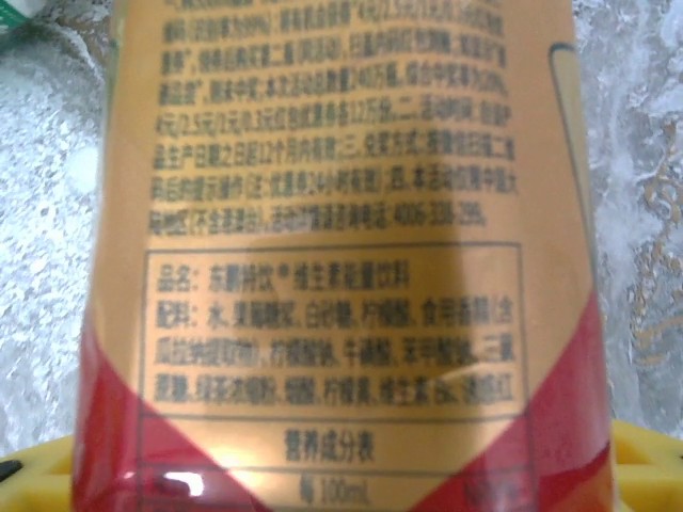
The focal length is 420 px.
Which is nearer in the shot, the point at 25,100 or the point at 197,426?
the point at 197,426

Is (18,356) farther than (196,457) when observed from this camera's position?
Yes

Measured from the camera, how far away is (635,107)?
103 millimetres

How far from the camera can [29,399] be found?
0.10 metres

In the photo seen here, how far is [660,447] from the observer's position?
6.4 centimetres

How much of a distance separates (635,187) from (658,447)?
0.210 feet

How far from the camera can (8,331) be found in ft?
0.33

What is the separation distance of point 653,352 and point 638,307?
1.1 centimetres

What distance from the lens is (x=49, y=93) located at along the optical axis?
4.16 inches

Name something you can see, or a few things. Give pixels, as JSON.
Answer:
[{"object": "gold-and-red labelled bottle", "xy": [331, 267]}]

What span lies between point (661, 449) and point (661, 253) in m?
0.06

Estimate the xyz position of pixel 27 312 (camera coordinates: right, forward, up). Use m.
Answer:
(-0.077, 0.101, -0.014)

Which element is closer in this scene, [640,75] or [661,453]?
[661,453]

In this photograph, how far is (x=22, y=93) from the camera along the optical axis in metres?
0.11

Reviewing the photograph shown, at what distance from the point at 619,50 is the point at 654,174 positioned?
33mm

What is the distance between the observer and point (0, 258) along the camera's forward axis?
0.336 ft

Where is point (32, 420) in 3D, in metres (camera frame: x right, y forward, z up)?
(-0.074, 0.099, -0.039)

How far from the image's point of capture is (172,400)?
4.5 cm
